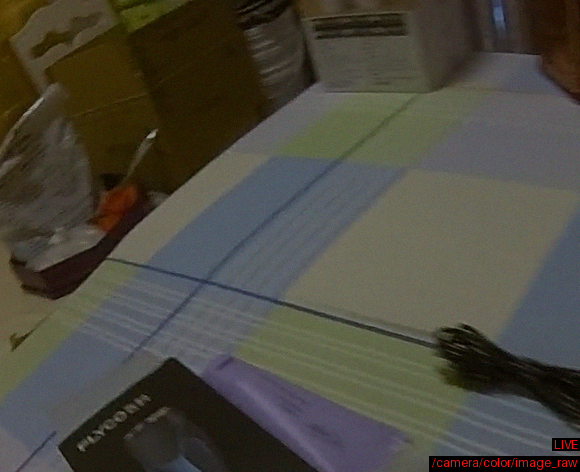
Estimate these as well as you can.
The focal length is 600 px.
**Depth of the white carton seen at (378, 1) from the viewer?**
About 0.569 m.

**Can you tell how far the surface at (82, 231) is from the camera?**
Close to 1.093 m.

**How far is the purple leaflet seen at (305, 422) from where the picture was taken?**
About 0.277 m from the camera.

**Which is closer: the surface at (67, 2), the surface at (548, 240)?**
The closer one is the surface at (548, 240).

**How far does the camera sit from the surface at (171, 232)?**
Its depth is about 0.512 m.

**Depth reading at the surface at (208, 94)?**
About 1.325 m from the camera.

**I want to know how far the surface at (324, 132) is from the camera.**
Roughly 0.586 m from the viewpoint.

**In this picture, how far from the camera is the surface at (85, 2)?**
About 1.461 m from the camera.

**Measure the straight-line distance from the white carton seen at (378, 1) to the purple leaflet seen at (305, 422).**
Looks like 0.444 m.

